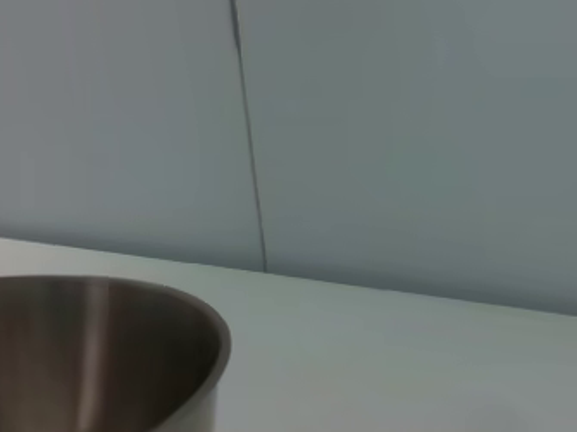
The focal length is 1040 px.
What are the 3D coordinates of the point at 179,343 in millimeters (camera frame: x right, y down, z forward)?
(-34, 41, 342)

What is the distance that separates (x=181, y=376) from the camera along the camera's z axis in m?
0.34

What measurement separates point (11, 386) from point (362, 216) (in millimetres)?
324

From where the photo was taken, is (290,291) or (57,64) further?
(57,64)

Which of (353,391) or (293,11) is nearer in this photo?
(353,391)

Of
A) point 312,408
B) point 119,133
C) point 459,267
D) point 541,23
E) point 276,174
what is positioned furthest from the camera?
point 119,133

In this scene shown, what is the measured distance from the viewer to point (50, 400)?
375 mm

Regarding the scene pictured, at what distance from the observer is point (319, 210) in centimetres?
68.7

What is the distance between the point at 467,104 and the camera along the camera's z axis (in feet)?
1.93

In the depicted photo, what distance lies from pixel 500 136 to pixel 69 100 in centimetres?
38.5

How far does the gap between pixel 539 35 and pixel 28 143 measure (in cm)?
48.4

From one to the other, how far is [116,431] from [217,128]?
38.8cm

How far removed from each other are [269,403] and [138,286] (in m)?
0.16

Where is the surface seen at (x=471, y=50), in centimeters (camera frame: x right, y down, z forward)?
(10.2, -9.3, 57.5)

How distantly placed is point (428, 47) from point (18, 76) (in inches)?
15.83

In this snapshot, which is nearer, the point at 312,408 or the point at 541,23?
the point at 312,408

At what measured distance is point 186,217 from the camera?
77.6 centimetres

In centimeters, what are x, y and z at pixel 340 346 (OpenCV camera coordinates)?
(2.8, 7.0, 56.3)

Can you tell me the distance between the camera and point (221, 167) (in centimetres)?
73.8

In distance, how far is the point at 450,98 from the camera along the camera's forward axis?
59.4cm

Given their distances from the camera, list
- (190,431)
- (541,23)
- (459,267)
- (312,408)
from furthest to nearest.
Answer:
(459,267), (541,23), (312,408), (190,431)

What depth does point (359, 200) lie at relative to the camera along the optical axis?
66.1 centimetres

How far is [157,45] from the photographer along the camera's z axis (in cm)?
74.6
